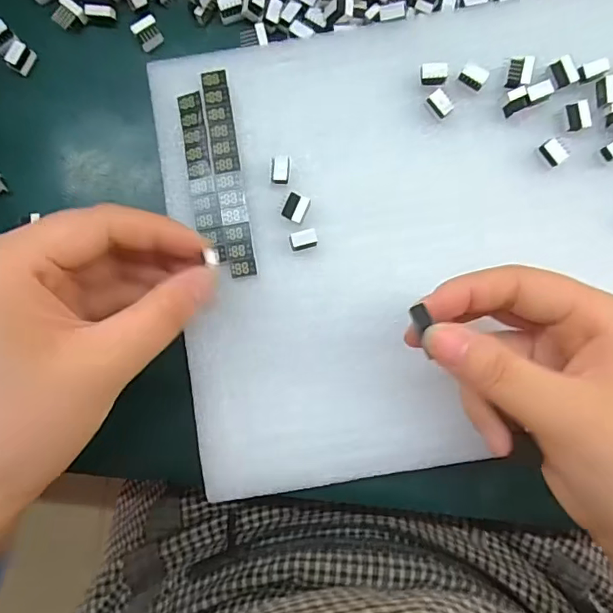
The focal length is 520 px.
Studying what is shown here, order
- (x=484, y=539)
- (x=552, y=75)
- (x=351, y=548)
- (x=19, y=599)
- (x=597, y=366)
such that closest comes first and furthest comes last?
1. (x=597, y=366)
2. (x=552, y=75)
3. (x=351, y=548)
4. (x=484, y=539)
5. (x=19, y=599)

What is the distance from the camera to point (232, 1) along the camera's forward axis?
257mm

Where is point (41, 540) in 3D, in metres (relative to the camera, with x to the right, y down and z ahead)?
(-0.358, 0.316, 0.705)

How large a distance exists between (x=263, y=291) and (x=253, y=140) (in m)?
0.073

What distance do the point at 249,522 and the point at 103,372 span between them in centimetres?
20.2

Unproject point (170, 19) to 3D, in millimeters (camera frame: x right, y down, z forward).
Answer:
(-69, -146, 265)

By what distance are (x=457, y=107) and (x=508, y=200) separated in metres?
0.050

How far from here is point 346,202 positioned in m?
0.251

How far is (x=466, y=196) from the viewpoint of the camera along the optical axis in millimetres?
246

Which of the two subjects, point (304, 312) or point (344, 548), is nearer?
point (304, 312)

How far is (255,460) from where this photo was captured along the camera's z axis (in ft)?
0.791

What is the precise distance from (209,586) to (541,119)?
30.5 centimetres

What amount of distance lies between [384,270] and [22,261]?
152mm

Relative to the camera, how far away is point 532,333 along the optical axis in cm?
21.6

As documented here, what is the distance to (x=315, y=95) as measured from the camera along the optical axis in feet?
0.826

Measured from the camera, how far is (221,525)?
348 millimetres

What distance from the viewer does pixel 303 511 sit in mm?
341

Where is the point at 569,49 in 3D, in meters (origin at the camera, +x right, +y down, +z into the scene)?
(0.120, -0.117, 0.239)

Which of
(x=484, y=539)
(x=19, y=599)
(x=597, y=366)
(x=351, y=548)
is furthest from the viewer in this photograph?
(x=19, y=599)

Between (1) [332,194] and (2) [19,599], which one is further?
(2) [19,599]

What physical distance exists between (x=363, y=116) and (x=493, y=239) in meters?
0.085

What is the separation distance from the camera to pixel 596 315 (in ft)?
0.607

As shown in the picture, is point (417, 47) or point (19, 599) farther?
point (19, 599)
